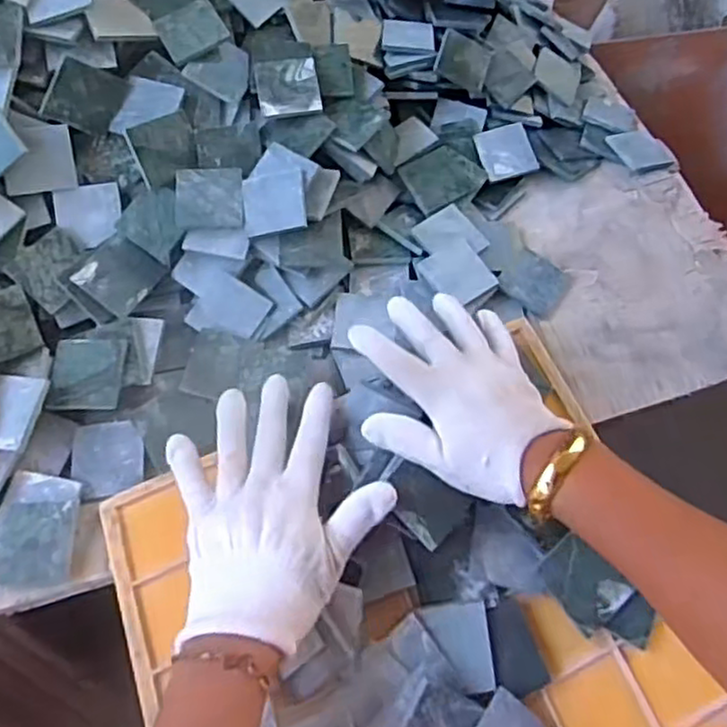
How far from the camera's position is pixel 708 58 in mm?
961

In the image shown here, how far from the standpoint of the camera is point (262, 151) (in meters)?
0.567

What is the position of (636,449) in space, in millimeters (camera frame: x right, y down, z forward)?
(389, 113, 1018)

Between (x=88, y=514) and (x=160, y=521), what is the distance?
0.050 meters

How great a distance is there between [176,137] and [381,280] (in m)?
0.202

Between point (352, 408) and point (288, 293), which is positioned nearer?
point (352, 408)

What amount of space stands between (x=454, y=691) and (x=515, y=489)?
12.2cm

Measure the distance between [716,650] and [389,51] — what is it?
0.517m

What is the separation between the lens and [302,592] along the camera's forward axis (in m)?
0.415

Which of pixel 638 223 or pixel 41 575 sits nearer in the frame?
pixel 41 575

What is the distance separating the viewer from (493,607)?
0.475 metres

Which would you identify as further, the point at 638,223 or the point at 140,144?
the point at 638,223

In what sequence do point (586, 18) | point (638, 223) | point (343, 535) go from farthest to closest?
point (586, 18)
point (638, 223)
point (343, 535)

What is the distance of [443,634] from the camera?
470mm

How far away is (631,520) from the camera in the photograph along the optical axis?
1.275 ft

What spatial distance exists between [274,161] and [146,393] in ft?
0.663

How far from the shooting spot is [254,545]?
0.426 m

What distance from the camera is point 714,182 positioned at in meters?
1.093

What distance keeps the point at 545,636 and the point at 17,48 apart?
55.6 cm

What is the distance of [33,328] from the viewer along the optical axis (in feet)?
1.812

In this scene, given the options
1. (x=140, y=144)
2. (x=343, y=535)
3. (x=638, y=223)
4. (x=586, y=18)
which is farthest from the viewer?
(x=586, y=18)

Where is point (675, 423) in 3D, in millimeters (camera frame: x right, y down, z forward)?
(442, 77, 1004)

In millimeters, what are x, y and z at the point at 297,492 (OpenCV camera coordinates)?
(-37, 71, 448)
